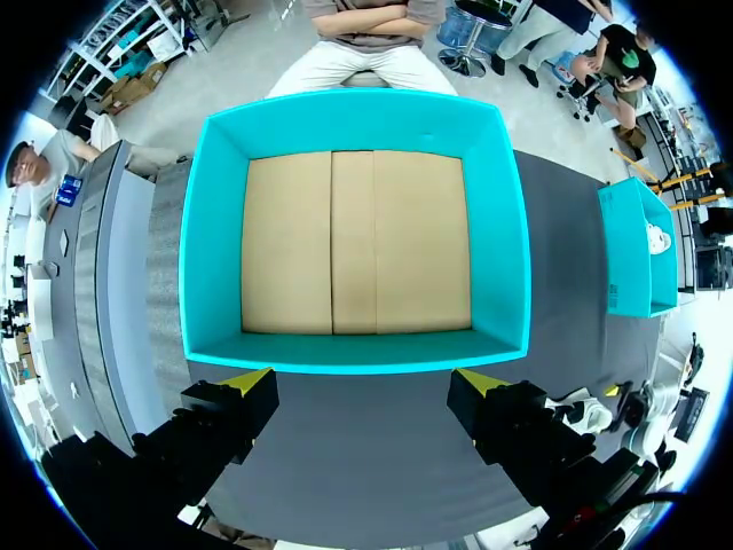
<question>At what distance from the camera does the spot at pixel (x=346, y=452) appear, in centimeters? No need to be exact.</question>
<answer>34 cm</answer>
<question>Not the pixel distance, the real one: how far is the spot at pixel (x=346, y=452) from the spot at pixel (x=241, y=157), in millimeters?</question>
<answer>520 mm</answer>
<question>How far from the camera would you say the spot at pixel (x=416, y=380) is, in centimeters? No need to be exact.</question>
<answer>35 cm</answer>
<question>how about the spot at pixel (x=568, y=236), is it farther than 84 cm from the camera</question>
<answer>nope</answer>
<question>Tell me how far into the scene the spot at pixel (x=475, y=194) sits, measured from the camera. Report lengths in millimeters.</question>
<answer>311 mm</answer>
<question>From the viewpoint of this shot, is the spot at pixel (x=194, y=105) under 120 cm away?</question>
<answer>yep</answer>
